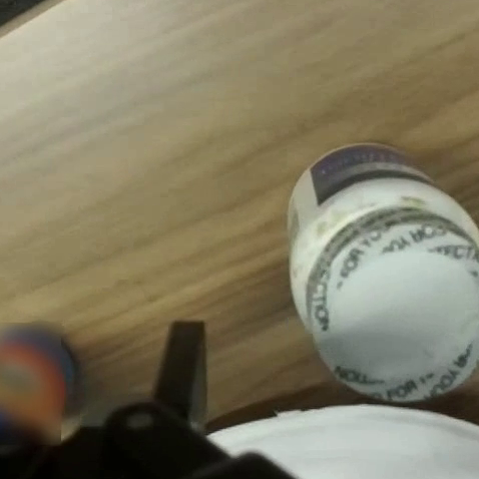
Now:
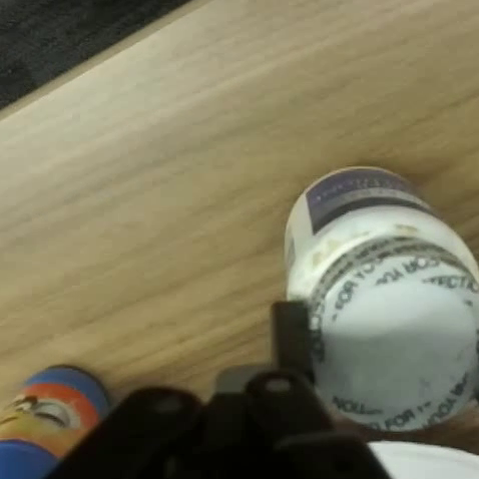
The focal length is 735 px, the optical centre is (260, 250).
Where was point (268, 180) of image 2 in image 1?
[241, 129]
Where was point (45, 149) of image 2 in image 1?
[4, 95]
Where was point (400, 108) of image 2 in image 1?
[381, 52]
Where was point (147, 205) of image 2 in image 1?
[114, 156]
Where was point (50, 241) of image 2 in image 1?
[11, 193]
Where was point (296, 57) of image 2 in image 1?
out of view
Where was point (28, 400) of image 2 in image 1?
out of view
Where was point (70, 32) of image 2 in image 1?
hidden
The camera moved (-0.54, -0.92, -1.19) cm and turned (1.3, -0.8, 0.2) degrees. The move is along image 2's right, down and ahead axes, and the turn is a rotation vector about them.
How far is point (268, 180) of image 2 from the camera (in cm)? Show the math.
Match in image 1: (241, 129)
Lens distortion: small
With the camera's turn undone = (241, 129) rotated by (-1.3, 0.8, -0.2) degrees = (251, 146)
Parallax in y = 146 - 180 = -34 px
Pixels from centre = 146 - 250 = -104 px
Depth = (focal length · move down - pixels from centre · move ahead) / parallax = (735 · (-0.92) - (-104) · (-1.19)) / (-34) = (-676.2 - 123.76) / (-34) = -799.96 / (-34) = 23.5 cm
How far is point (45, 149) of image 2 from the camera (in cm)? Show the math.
Match in image 1: (4, 95)
Lens distortion: small
With the camera's turn undone = (4, 95) rotated by (-1.3, 0.8, -0.2) degrees = (16, 114)
Parallax in y = 114 - 149 = -35 px
Pixels from centre = 114 - 250 = -136 px
Depth = (focal length · move down - pixels from centre · move ahead) / parallax = (735 · (-0.92) - (-136) · (-1.19)) / (-35) = (-676.2 - 161.84) / (-35) = -838.04 / (-35) = 23.9 cm
